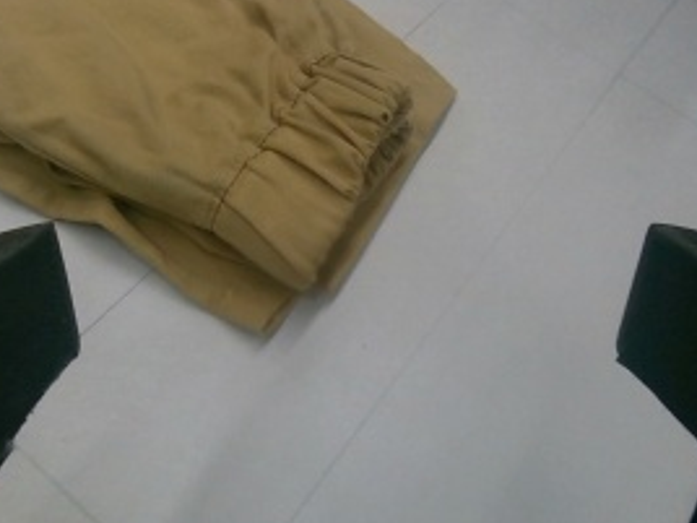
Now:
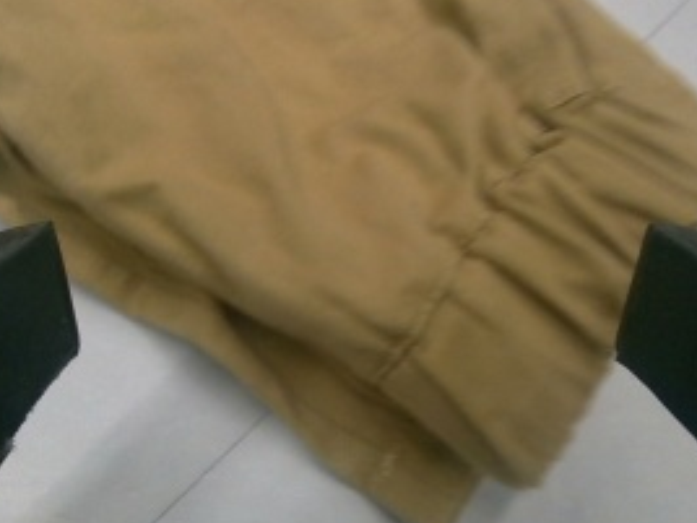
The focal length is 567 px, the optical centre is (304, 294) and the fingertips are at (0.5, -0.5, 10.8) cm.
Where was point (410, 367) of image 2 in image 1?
[225, 207]
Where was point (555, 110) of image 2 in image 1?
[313, 66]
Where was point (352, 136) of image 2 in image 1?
[194, 92]
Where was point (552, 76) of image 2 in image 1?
[313, 47]
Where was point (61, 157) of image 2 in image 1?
out of view
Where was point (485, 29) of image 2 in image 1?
[277, 25]
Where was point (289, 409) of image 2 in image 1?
[162, 262]
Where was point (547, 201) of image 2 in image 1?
[309, 116]
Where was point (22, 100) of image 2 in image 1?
out of view
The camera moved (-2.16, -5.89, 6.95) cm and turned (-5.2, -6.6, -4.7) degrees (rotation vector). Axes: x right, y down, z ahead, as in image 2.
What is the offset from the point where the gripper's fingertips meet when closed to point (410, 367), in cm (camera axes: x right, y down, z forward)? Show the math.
Same point in image 1: (225, 207)
Lens distortion: small
Corrected for the turn = (225, 207) rotated by (5.2, 6.6, 4.7) degrees = (300, 151)
Disparity in y = 151 - 367 = -216 px
Pixels from centre = 151 - 294 = -143 px
Depth = (focal length * move down - pixels from centre * move ahead) / disparity = (567 * (-5.89) - (-143) * 6.95) / (-216) = (-3339.63 - (-993.85)) / (-216) = -2345.78 / (-216) = 10.9 cm
Right of the camera = (x - centre x) * depth / focal length = (410 - 304) * 10.9 / 567 = 2.0 cm
Down from the camera = (y - centre y) * depth / focal length = (367 - 294) * 10.9 / 567 = 1.4 cm
From the fingertips = (right, down, depth) - fingertips = (2.0, 1.4, 10.9) - (0.5, -0.5, 10.8) = (1.5, 1.9, 0.1) cm
Between the fingers? no
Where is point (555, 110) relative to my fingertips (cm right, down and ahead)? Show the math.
Same point in image 1: (313, 66)
Lens distortion: small
Corrected for the turn = (313, 66) rotated by (5.2, 6.6, 4.7) degrees = (402, 5)
Disparity in x = 402 - 555 = -153 px
Pixels from centre = 402 - 304 = 98 px
Depth = (focal length * move right - pixels from centre * move ahead) / disparity = (567 * (-2.16) - 98 * 6.95) / (-153) = (-1224.72 - 681.1) / (-153) = -1905.82 / (-153) = 12.5 cm
Right of the camera = (x - centre x) * depth / focal length = (555 - 304) * 12.5 / 567 = 5.5 cm
Down from the camera = (y - centre y) * depth / focal length = (110 - 294) * 12.5 / 567 = -4.1 cm
From the fingertips = (right, down, depth) - fingertips = (5.5, -4.1, 12.5) - (0.5, -0.5, 10.8) = (5.0, -3.6, 1.7) cm
Between the fingers? no
